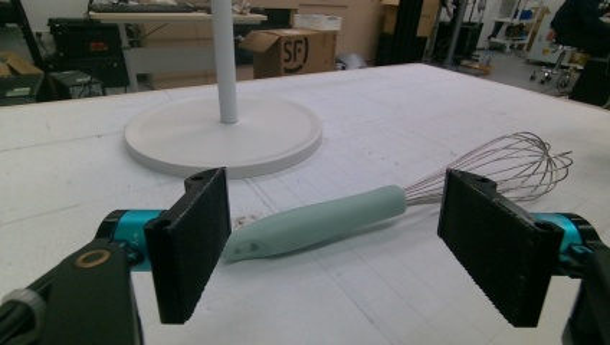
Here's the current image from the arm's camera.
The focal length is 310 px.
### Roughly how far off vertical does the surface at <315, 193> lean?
around 90 degrees

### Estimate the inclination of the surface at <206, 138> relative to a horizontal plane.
around 1 degree

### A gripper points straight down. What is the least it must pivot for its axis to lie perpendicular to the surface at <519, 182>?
around 2 degrees

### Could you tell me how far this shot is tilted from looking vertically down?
around 59 degrees

